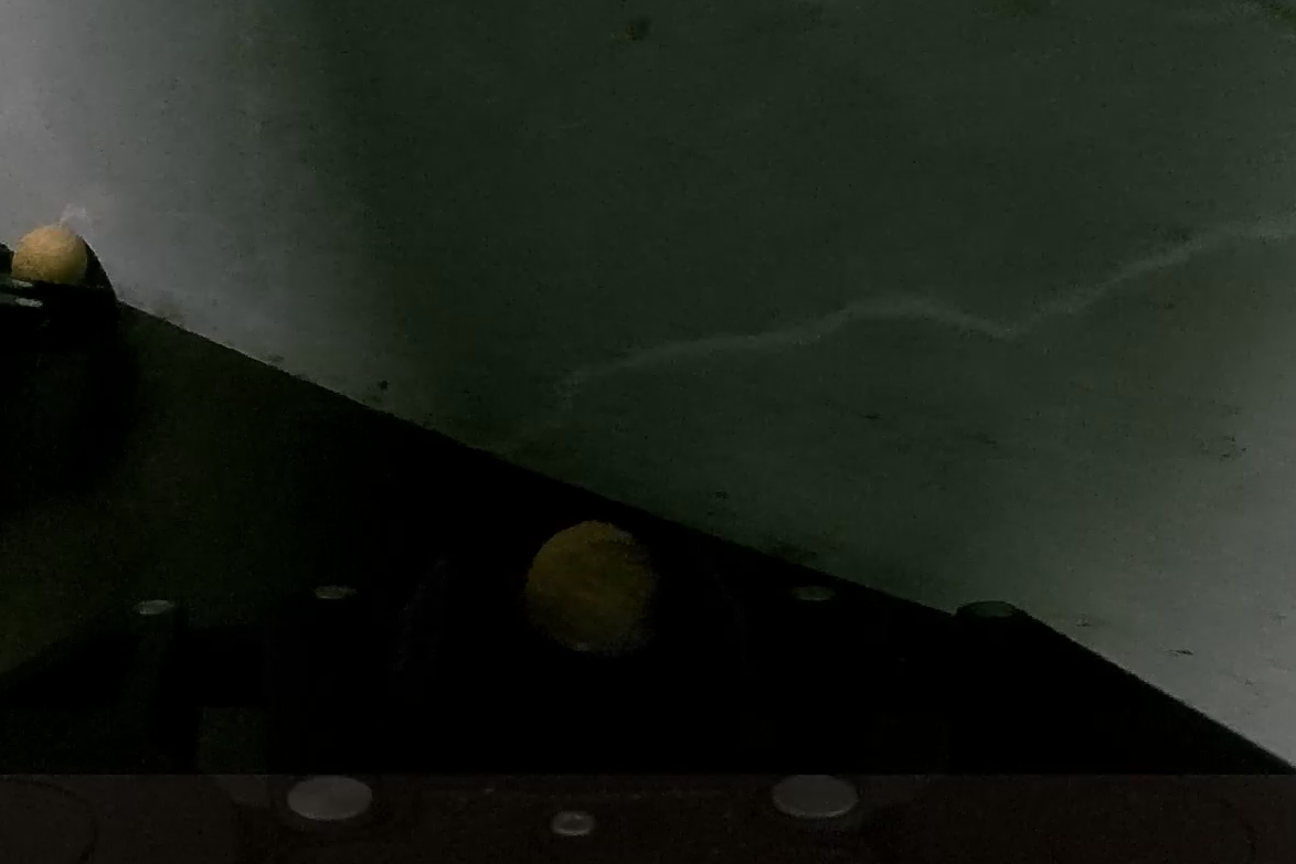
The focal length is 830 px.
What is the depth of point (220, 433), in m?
0.20
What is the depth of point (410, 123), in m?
0.16
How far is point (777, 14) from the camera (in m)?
0.12
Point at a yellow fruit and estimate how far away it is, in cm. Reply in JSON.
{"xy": [587, 585], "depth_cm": 13.7}
